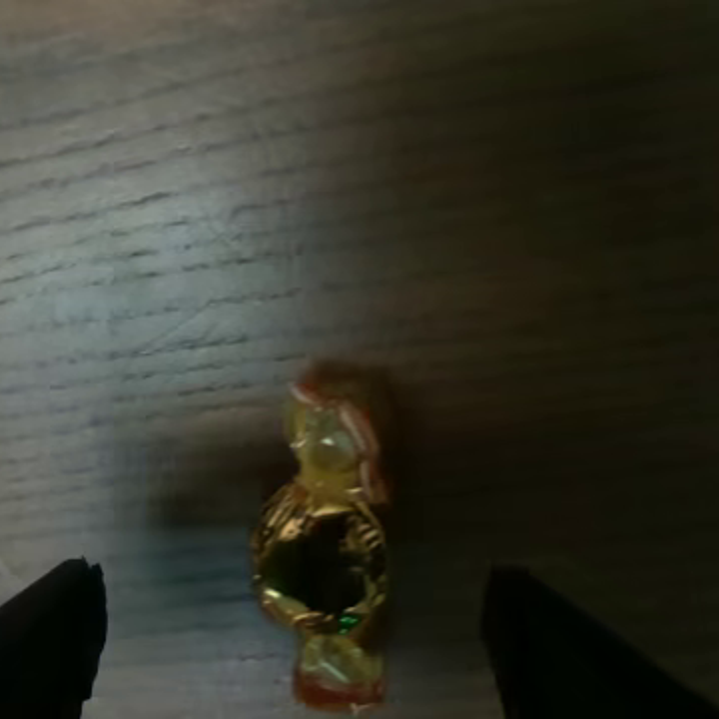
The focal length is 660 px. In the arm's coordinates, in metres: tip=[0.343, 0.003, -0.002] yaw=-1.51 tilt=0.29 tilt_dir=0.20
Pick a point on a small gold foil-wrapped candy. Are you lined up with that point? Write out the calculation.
Small gold foil-wrapped candy: at (320, 580)
Going straight down, the gripper lands at: (304, 566)
Offset right in the image ≈ 0.002 m
Offset up in the image ≈ -0.001 m
Image right, in the arm's axes = (cos(yaw), sin(yaw)) = (cos(-1.51), sin(-1.51)) = (0.061, -0.998)
Image up, in the arm's axes = (-sin(yaw), cos(yaw)) = (0.998, 0.061)
Move = offset right * image right + offset up * image up = 0.002 * (0.061, -0.998) + (-0.001) * (0.998, 0.061) = (-0.001, -0.002) m
New position = tip + move = (0.343, 0.003) + (-0.001, -0.002) = (0.342, 0.001) m
Length of the move = sqrt((-0.001)^2 + (-0.002)^2) = 0.002 m
Lined up (within 0.02 m)? 0.002 < 0.02, so yes
